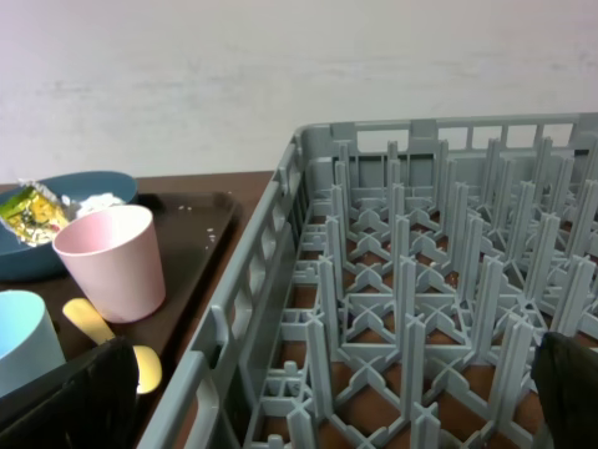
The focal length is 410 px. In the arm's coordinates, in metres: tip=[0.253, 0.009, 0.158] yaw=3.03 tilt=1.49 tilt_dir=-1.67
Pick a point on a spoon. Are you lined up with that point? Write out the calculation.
Spoon: at (80, 312)
Spot straight below the gripper: below the image
Error right in the image: about -0.235 m
Error up in the image: about 0.205 m
Image right, in the arm's axes = (cos(yaw), sin(yaw)) = (cos(3.03), sin(3.03)) = (-0.994, 0.111)
Image up, in the arm's axes = (-sin(yaw), cos(yaw)) = (-0.111, -0.994)
Move = error right * image right + error up * image up = -0.235 * (-0.994, 0.111) + 0.205 * (-0.111, -0.994) = (0.211, -0.230) m
Goal = tip + move = (0.253, 0.009) + (0.211, -0.230) = (0.464, -0.221) m
Length of the move = sqrt(0.211^2 + (-0.230)^2) = 0.312 m
Lined up (within 0.02 m)? 0.312 >= 0.02, so no
